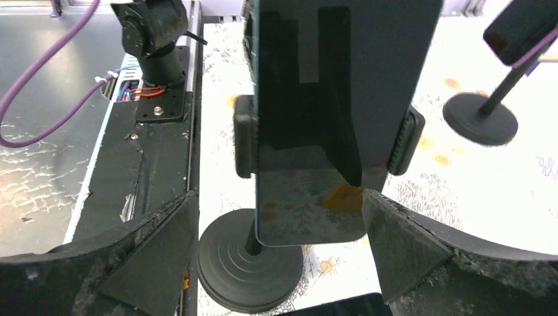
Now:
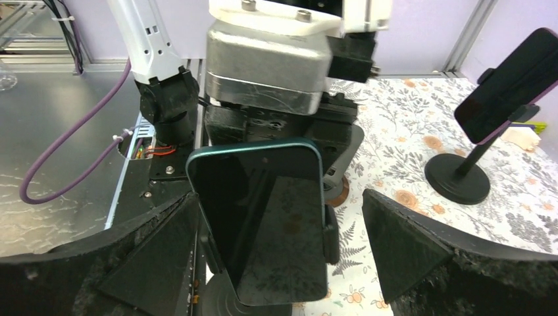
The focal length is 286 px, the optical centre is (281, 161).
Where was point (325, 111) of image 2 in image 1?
moved
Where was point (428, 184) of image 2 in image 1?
[447, 125]
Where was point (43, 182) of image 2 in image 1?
[18, 125]
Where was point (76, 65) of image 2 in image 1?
[54, 7]
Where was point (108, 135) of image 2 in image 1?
[91, 78]
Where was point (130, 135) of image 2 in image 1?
[115, 78]
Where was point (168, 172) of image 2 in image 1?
[157, 113]
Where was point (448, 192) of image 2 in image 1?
[470, 132]
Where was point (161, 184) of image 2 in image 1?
[149, 126]
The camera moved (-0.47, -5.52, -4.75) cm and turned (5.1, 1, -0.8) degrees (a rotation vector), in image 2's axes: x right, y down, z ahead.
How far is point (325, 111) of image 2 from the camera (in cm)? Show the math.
Match in image 1: it moved, so can't triangulate
Depth ~ 15.0 cm
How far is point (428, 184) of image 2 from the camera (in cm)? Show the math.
Match in image 1: (447, 125)
Lens distortion: small
Corrected for the turn = (447, 125) rotated by (-5.1, -1, 0.8) degrees = (440, 153)
Disparity in y = 153 - 184 = -31 px
Pixels from centre = 153 - 161 = -8 px
Depth = (focal length * move down - pixels from centre * move ahead) / disparity = (286 * (-5.52) - (-8) * (-4.75)) / (-31) = (-1578.72 - 38) / (-31) = -1616.72 / (-31) = 52.2 cm
